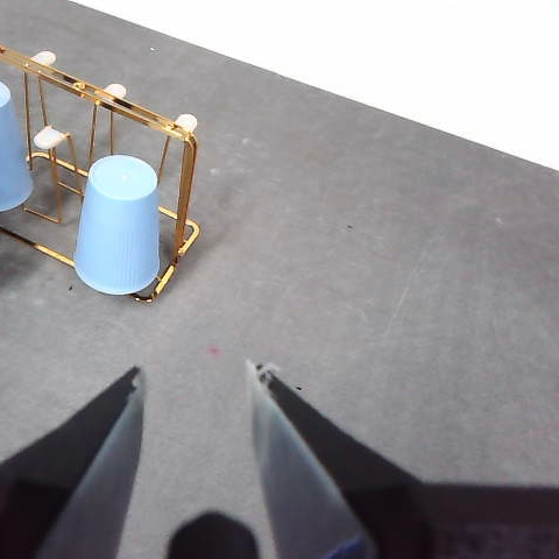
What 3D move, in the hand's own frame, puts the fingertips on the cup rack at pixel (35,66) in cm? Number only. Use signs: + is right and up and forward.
-14.7, +7.7, +37.9
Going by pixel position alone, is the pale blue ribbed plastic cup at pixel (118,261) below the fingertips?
no
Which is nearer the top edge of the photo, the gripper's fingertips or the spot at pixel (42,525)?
the gripper's fingertips
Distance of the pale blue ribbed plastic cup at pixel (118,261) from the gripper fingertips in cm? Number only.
33.5
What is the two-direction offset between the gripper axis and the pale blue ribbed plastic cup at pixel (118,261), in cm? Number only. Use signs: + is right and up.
-7.6, -8.0
